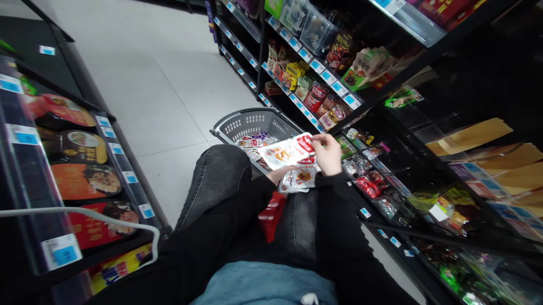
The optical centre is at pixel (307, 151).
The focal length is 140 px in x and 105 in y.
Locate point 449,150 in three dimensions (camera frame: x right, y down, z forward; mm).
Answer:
(511, -6, 492)

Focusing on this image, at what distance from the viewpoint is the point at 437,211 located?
0.571 metres

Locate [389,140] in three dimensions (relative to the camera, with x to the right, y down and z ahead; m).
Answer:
(0.595, -0.109, 0.998)

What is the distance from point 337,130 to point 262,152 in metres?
0.533

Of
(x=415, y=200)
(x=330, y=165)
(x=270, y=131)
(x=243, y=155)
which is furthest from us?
(x=270, y=131)

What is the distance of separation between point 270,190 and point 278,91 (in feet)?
3.583

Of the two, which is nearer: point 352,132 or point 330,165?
point 330,165

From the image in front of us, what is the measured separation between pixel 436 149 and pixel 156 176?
137.1cm

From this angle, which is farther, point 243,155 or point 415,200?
point 415,200

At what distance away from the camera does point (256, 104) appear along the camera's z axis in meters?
1.251

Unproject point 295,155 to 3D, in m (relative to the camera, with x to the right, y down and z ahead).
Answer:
(-0.026, 0.010, 0.287)

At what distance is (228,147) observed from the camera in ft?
1.271

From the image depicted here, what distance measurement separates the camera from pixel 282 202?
460 millimetres

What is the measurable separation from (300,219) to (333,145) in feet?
0.866

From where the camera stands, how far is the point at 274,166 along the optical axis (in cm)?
26.6

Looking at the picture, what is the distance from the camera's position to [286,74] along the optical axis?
2.424 feet

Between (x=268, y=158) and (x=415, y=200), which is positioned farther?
(x=415, y=200)

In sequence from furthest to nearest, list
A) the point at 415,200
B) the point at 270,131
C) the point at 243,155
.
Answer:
the point at 270,131 → the point at 415,200 → the point at 243,155

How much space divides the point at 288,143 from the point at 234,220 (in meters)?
0.228

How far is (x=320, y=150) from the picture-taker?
10.76 inches

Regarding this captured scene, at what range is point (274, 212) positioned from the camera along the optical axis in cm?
44.9

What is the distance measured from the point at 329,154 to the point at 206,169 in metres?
0.297

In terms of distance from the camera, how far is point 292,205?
381 mm
